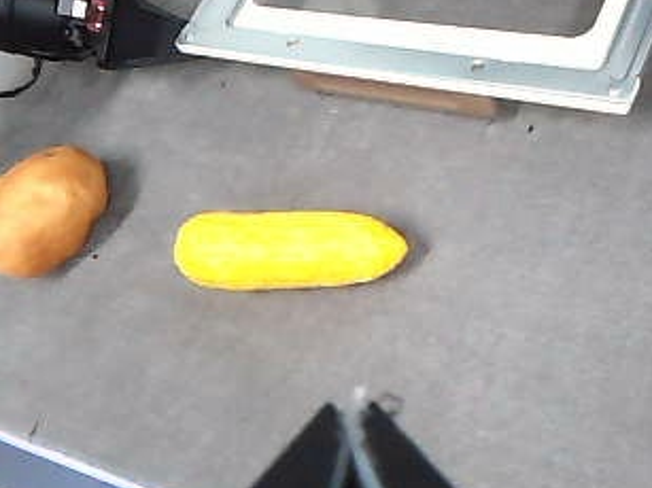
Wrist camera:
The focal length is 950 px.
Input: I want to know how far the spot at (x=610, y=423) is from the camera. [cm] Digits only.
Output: 43.9
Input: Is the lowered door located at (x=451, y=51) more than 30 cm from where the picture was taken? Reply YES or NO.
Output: YES.
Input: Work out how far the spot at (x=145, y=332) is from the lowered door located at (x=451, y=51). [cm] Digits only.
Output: 23.9
